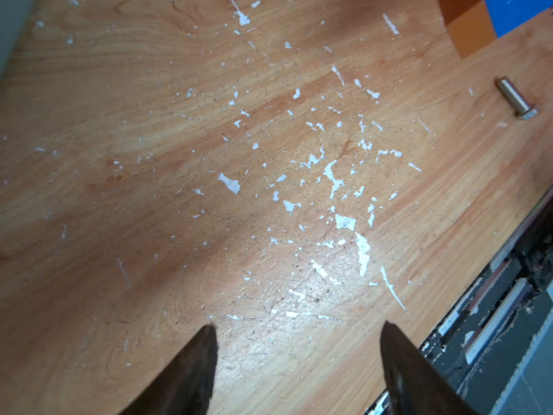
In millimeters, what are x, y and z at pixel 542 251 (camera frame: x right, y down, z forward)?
(365, 57, 297)

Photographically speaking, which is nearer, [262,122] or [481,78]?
[262,122]

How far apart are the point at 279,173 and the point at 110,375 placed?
0.583 ft

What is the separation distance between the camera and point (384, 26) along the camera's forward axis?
26.0 cm

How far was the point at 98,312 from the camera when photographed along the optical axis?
0.169 m

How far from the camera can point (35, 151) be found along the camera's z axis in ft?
0.548

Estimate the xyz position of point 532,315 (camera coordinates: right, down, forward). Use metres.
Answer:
(0.339, 0.134, 0.290)

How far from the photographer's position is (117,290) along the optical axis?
0.173m

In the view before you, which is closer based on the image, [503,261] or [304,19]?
[304,19]

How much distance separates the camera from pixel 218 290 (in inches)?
7.48

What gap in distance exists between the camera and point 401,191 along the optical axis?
24.7 centimetres

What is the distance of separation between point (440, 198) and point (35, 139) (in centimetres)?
36.1

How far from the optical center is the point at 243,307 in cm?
19.4

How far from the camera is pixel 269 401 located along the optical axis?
0.194 metres

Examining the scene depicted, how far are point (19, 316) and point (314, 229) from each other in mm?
203

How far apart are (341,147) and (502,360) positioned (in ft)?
1.020

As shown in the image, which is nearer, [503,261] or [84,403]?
[84,403]

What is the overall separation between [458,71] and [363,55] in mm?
151

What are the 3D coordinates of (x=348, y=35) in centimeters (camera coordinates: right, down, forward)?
(7.8, -17.3, 24.4)

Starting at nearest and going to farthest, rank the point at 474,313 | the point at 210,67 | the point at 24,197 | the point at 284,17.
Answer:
the point at 24,197 < the point at 210,67 < the point at 284,17 < the point at 474,313

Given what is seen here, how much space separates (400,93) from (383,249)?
0.548ft

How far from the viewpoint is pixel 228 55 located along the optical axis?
0.207 m

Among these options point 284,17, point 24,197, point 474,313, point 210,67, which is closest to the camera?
point 24,197
